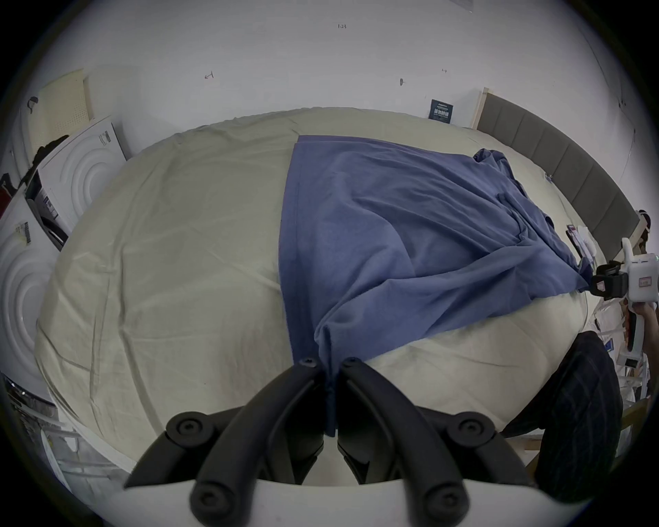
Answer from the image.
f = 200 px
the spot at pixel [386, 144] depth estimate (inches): 14.4
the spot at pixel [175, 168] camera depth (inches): 13.2
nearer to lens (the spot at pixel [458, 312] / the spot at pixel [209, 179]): spot at pixel [458, 312]
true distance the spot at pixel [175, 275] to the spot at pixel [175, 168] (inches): 13.7
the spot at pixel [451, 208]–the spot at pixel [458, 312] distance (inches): 6.2
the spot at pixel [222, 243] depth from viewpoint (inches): 8.0
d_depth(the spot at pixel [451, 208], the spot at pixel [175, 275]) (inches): 2.5
